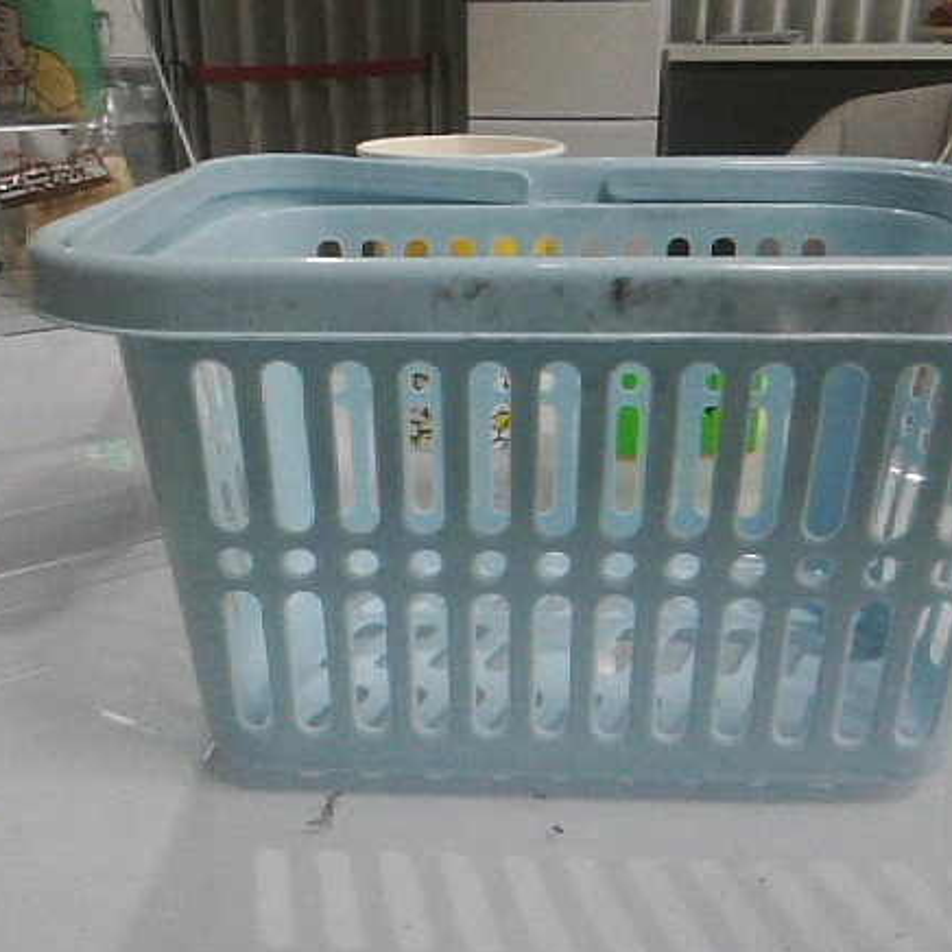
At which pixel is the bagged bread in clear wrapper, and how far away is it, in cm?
(36, 188), 54.5 cm
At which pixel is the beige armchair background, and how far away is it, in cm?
(933, 123), 163.0 cm
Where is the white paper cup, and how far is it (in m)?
(407, 145), 0.668 m
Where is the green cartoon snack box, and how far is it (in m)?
(38, 62), 0.586 m
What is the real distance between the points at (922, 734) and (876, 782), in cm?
3.1
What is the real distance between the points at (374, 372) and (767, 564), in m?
0.126
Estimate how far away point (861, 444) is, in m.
0.296
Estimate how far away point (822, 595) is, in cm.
31.8
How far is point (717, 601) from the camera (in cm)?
32.0
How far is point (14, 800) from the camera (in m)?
0.360
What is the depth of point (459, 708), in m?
0.344
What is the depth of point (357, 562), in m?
0.321
